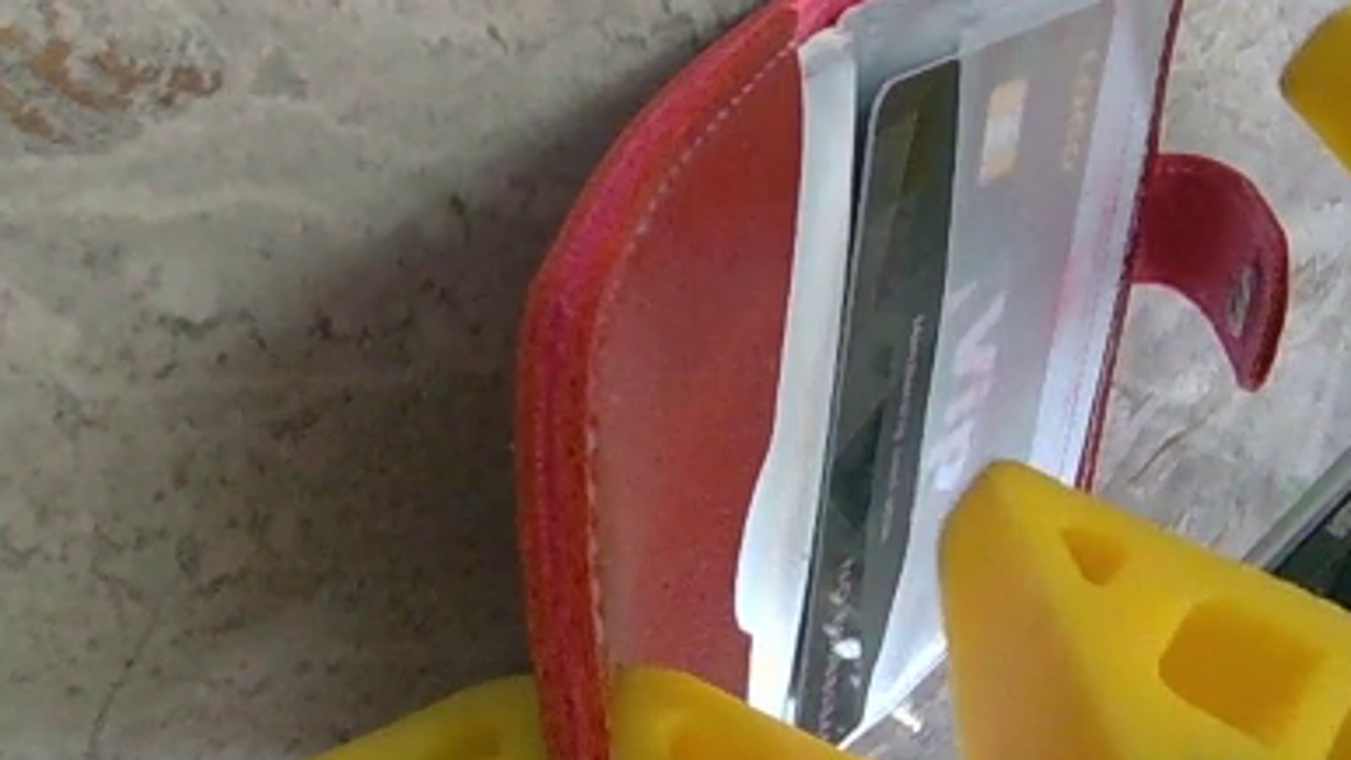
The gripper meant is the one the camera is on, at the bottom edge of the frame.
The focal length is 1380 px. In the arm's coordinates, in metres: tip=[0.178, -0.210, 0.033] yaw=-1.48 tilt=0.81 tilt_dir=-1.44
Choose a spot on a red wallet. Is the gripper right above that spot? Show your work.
Red wallet: pixel (666, 344)
Going straight down, the gripper lands at: (348, 594)
Offset right in the picture ≈ 0.020 m
Offset up in the picture ≈ 0.020 m
Picture right, in the arm's axes = (cos(yaw), sin(yaw)) = (cos(-1.48), sin(-1.48)) = (0.091, -0.996)
Picture up, in the arm's axes = (-sin(yaw), cos(yaw)) = (0.996, 0.091)
Move = offset right · picture right + offset up · picture up = 0.020 · (0.091, -0.996) + 0.020 · (0.996, 0.091) = (0.022, -0.018) m
New position = tip + move = (0.178, -0.210) + (0.022, -0.018) = (0.200, -0.228) m
Distance to move = √(0.022² + (-0.018)²) = 0.028 m
Lined up (within 0.02 m)? 0.028 ≥ 0.02, so no
